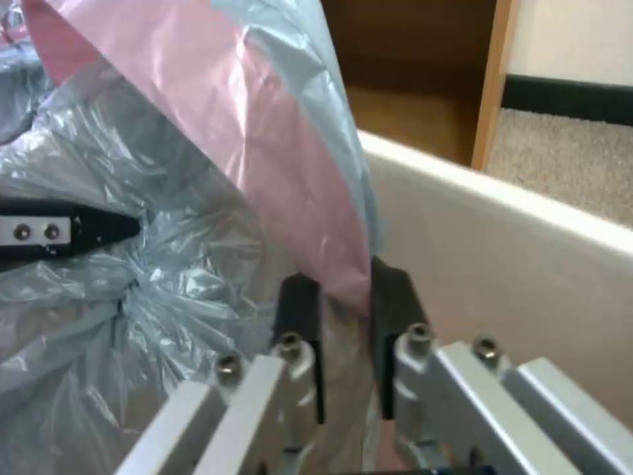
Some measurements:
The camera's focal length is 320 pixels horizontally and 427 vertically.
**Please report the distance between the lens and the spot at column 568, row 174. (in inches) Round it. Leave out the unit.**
21

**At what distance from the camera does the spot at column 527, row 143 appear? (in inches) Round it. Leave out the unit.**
24

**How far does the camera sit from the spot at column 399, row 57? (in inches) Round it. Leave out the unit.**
28

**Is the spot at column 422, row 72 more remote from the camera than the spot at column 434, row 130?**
yes

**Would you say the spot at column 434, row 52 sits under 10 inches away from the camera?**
no

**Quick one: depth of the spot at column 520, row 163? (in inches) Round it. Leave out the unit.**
23

